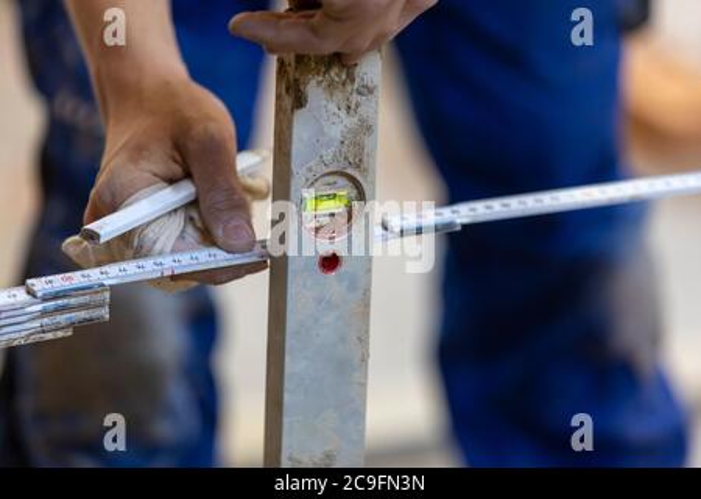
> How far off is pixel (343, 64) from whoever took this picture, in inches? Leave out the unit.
53
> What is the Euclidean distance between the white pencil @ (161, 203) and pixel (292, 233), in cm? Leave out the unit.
9
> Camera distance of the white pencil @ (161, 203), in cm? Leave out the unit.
140
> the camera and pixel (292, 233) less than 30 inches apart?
No.
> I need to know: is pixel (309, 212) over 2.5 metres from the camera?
No.
